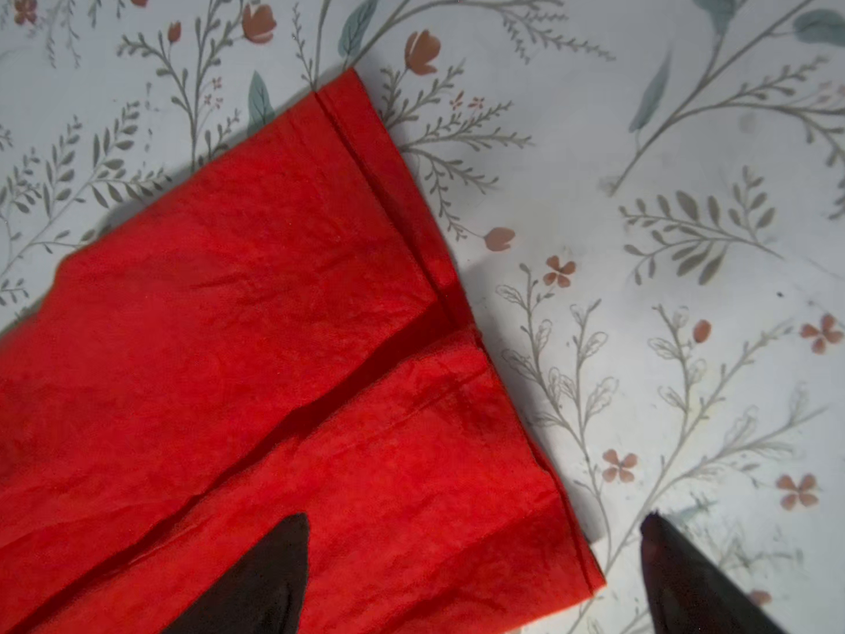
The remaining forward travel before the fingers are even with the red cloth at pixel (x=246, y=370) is 0.079 m.
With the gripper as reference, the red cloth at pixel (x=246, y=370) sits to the left.
